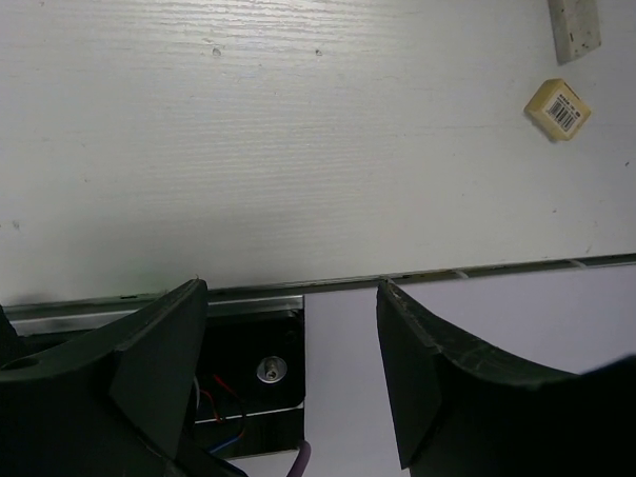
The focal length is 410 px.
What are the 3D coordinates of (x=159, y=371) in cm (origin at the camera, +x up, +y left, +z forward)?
(-3.3, 4.0, 10.2)

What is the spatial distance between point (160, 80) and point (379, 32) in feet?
0.393

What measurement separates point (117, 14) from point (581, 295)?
352 millimetres

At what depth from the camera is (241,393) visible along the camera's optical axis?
0.270m

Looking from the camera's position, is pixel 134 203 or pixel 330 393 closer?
pixel 134 203

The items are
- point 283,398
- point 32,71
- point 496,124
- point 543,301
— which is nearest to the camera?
point 32,71

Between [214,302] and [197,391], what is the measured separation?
5.8 cm

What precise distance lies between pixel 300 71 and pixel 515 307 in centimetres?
22.3

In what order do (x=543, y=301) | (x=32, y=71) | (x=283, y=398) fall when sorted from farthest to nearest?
(x=543, y=301), (x=283, y=398), (x=32, y=71)

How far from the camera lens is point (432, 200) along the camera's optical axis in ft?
0.867

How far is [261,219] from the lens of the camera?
0.797ft

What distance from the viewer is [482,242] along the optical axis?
282 millimetres

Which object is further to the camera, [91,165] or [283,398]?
[283,398]

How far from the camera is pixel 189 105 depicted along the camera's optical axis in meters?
0.216

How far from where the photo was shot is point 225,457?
28.5 cm

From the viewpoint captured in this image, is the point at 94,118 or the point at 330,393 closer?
the point at 94,118

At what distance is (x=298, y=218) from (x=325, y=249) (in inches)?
1.05

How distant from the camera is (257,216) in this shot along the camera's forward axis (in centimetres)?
24.2

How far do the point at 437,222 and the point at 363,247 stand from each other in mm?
51

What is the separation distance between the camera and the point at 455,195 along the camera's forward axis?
0.875 ft

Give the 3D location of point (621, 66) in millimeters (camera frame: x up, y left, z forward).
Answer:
(108, -192, 266)

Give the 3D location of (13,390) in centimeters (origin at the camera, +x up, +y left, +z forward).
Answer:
(-2.0, 3.9, 5.1)

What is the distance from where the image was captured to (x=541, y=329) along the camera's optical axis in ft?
1.033
